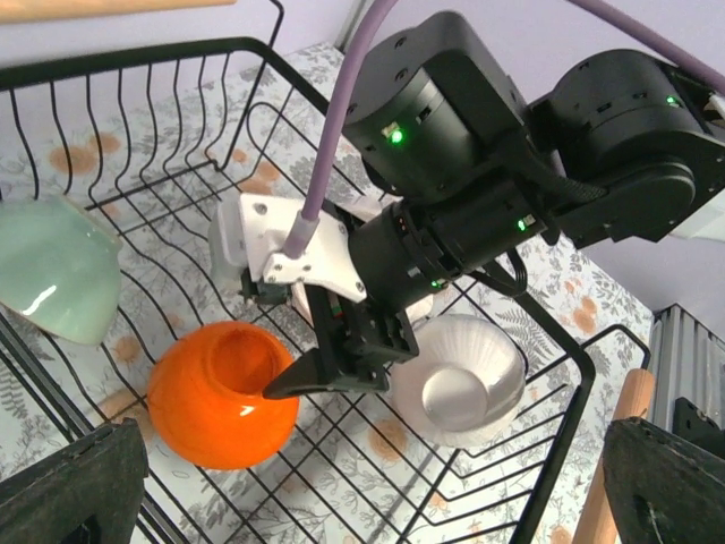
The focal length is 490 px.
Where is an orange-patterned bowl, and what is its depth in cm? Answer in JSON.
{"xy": [224, 427], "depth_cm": 31.9}
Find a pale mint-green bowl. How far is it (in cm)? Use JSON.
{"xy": [34, 249], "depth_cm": 29.5}
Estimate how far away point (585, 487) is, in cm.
52.5
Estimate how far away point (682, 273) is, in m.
0.803
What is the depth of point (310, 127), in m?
0.671
